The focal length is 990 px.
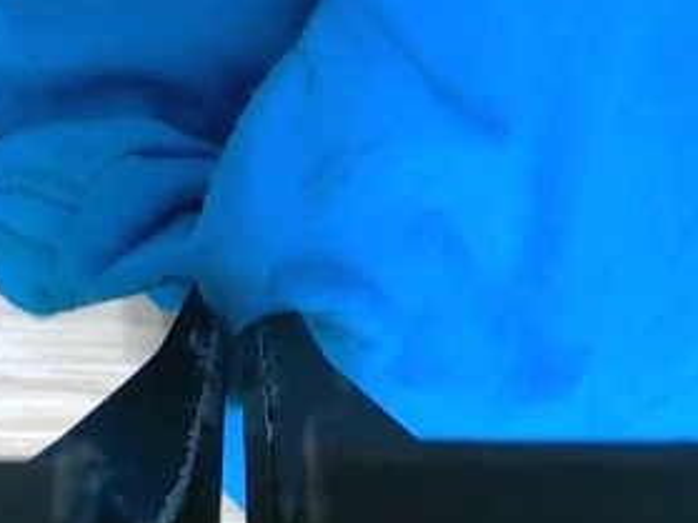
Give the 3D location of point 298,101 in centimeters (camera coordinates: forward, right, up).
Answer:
(14.0, -0.7, 2.3)

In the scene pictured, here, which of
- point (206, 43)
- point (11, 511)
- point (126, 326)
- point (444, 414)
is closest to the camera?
point (11, 511)

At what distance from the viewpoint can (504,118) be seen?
16.1 cm

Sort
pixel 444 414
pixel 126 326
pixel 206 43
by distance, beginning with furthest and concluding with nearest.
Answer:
pixel 444 414 → pixel 126 326 → pixel 206 43

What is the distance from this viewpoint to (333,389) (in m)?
0.102

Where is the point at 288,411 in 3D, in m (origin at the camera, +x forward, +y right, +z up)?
(0.095, -0.006, -0.014)

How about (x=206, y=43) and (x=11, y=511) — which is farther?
(x=206, y=43)

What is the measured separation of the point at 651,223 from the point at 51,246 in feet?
0.353

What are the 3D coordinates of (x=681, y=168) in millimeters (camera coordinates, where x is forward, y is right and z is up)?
(182, 60, 17)

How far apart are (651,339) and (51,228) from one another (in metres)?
0.117

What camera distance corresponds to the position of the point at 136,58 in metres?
0.135

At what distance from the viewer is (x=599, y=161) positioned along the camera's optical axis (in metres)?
0.174

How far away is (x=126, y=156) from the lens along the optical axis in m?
0.138

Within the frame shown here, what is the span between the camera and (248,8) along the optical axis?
0.138 metres

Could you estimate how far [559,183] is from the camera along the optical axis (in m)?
0.173

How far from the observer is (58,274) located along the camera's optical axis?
0.145m

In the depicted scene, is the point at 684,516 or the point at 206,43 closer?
the point at 684,516

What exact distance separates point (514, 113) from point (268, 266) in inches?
1.89

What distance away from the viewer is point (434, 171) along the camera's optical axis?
157 mm

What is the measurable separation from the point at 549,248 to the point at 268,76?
0.066 meters

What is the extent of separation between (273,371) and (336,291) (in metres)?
0.053

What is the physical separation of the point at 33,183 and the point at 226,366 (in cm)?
4.6

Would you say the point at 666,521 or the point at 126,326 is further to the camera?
the point at 126,326
